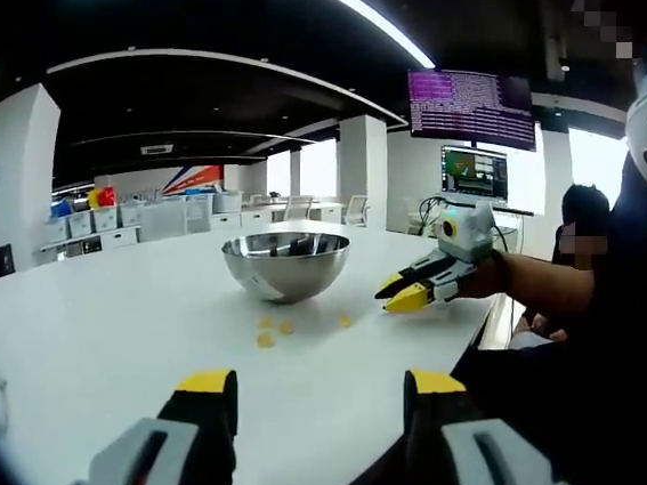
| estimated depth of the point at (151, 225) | 121cm |
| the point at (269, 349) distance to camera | 24cm |
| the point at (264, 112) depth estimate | 422cm |
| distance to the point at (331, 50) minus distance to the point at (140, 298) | 203cm |
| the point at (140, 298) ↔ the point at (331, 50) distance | 331cm |
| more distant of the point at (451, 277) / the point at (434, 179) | The point at (434, 179) |
